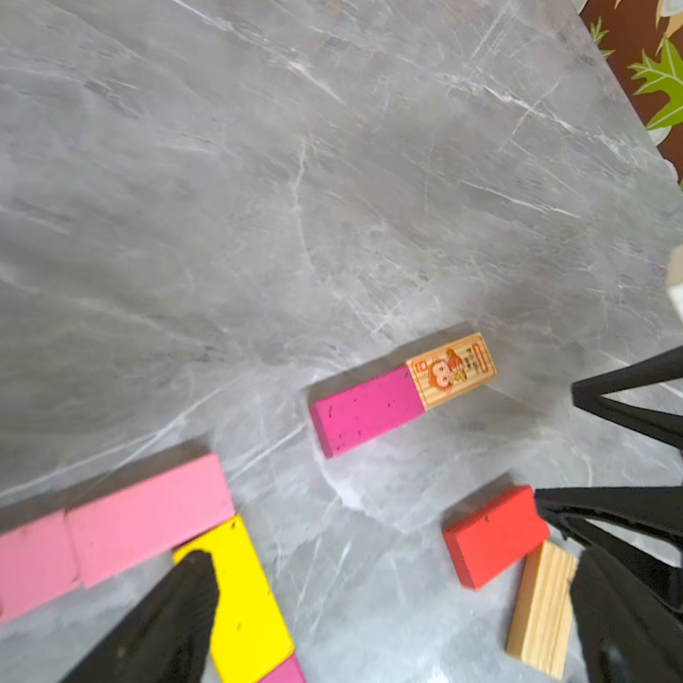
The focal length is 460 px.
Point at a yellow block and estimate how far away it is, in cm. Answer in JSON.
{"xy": [253, 638], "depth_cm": 19.7}
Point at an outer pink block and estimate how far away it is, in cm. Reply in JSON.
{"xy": [147, 518], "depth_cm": 19.5}
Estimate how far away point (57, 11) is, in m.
0.265
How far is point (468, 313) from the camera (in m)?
0.319
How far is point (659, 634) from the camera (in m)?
0.070
